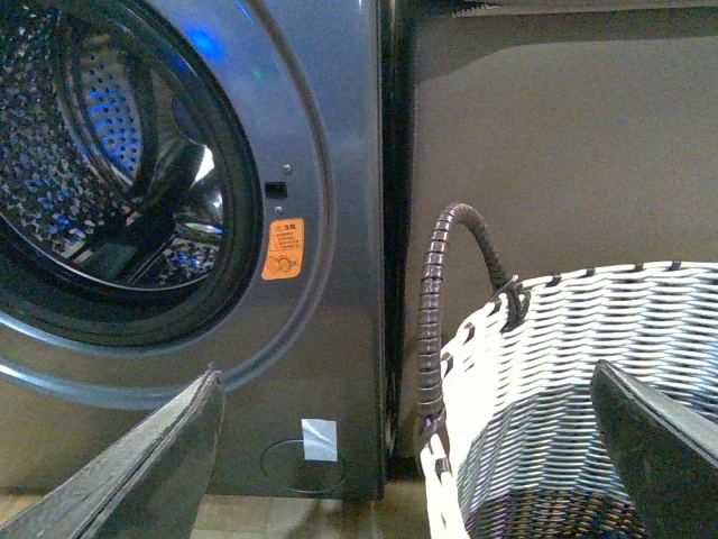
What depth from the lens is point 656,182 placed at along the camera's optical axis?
1.212 ft

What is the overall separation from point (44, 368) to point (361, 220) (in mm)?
409

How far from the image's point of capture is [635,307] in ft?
1.20

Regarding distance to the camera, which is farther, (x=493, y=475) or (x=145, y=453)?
(x=493, y=475)

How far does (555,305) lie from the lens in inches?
13.46

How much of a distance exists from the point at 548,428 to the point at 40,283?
556 millimetres

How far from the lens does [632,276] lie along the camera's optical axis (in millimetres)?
349

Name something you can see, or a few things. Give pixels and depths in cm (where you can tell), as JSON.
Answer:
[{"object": "wicker basket", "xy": [583, 372]}, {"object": "brown wall", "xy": [561, 135], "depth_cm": 35.3}, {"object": "dark looped handle", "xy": [432, 304], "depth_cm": 20.7}]

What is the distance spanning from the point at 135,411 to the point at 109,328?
0.355 ft

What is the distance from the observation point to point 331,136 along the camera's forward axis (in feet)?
1.14

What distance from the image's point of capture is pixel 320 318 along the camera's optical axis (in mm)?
442

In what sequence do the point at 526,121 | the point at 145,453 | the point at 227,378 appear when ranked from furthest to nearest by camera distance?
1. the point at 227,378
2. the point at 526,121
3. the point at 145,453

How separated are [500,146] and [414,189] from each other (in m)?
0.08

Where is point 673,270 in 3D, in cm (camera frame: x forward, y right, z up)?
(35.5, 25.2, 0.4)

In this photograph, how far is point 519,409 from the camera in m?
0.39

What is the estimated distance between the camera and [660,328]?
379 millimetres

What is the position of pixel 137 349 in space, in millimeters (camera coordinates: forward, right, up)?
(490, -245, -82)

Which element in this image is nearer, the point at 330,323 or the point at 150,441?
the point at 150,441
